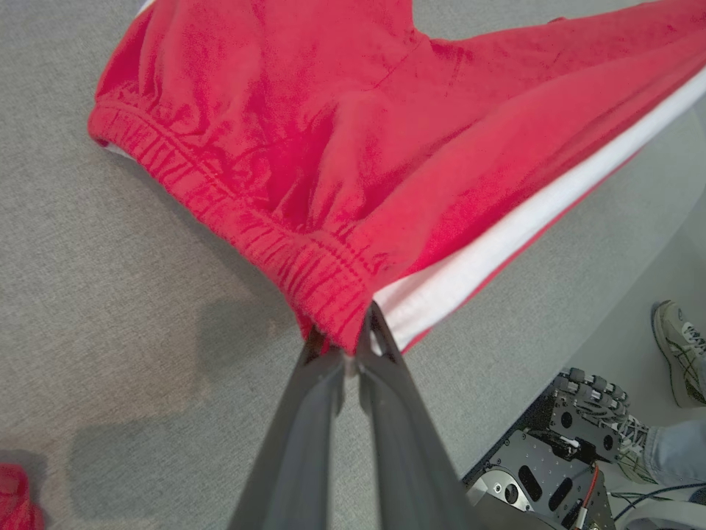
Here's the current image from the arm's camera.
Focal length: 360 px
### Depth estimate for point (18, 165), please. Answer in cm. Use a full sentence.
Seen from the camera, point (18, 165) lies at a depth of 17.7 centimetres.

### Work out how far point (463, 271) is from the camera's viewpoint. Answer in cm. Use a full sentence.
The depth of point (463, 271) is 11.8 centimetres.

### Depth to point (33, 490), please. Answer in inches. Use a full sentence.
In this image, the depth of point (33, 490) is roughly 6.3 inches.

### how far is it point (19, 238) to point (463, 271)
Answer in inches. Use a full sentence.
As the crow flies, point (19, 238) to point (463, 271) is 8.1 inches.

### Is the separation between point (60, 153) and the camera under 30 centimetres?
Yes.

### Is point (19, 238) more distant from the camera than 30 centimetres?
No.

